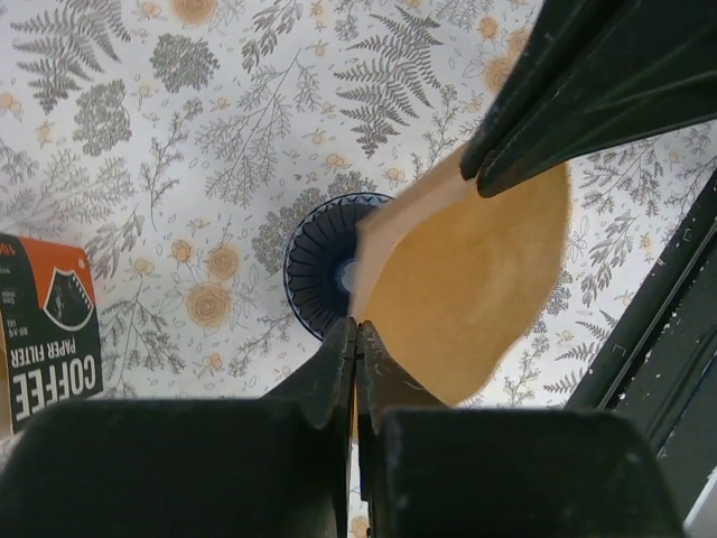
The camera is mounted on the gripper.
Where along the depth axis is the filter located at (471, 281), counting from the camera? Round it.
It's about 16 cm away.
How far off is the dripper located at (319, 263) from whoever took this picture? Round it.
Somewhere near 29 cm.
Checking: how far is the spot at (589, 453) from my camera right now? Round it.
Estimated at 3 cm.
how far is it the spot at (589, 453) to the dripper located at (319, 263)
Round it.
That's roughly 26 cm.
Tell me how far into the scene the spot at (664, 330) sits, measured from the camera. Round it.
The depth is 44 cm.
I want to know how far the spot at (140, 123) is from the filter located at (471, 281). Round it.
It's about 38 cm.
